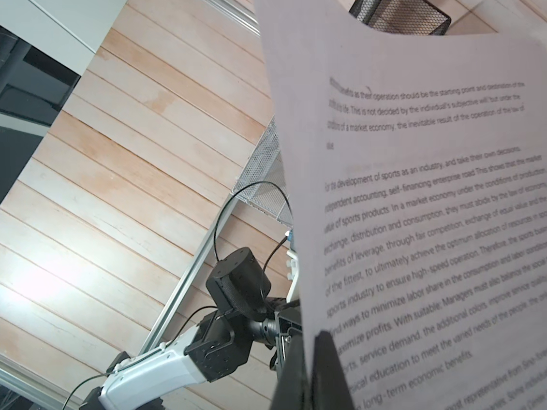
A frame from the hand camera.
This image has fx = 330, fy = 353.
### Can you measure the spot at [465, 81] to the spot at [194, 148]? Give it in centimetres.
82.4

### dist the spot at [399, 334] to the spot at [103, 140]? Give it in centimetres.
93.8

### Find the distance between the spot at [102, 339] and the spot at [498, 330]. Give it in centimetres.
99.0

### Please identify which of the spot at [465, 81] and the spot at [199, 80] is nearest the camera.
spot at [465, 81]

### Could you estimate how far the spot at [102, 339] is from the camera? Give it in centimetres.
91.7

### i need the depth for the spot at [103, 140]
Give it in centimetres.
88.7

